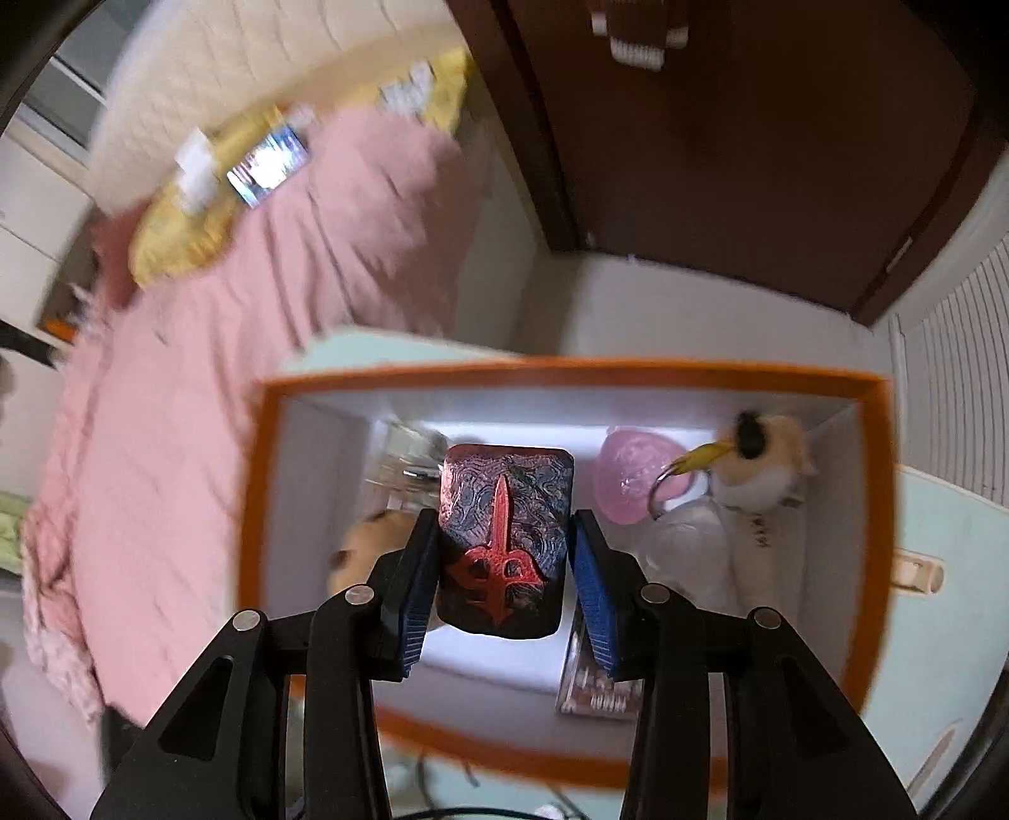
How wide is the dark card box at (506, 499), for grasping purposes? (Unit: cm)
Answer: It measures about 3.4 cm.
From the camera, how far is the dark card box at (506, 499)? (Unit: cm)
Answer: That's 10.0 cm.
